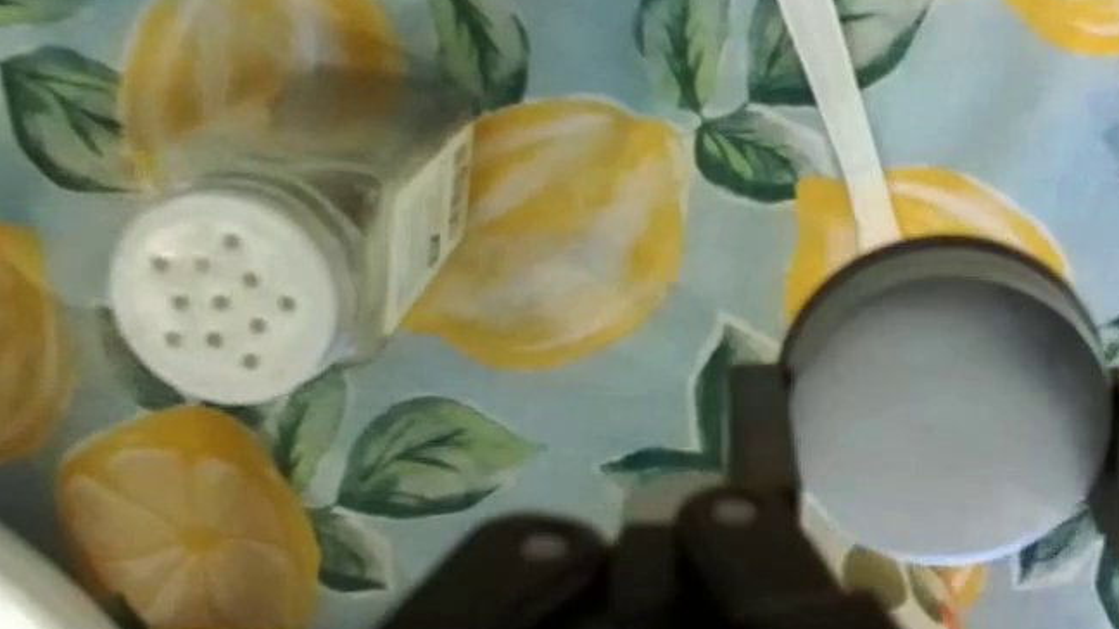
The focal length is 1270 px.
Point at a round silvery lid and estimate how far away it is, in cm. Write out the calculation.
Location: (943, 349)
Endpoints: (923, 238), (977, 561)
Span in pixels = √((977 - 923)² + (561 - 238)²) = 327 px
Physical span ≈ 4.6 cm
Distance = focal length × physical span / span in pixels = 1270 × 4.6 / 327 = 17.9 cm
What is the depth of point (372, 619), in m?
0.363
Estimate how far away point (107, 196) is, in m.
0.322
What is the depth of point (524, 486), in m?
0.348
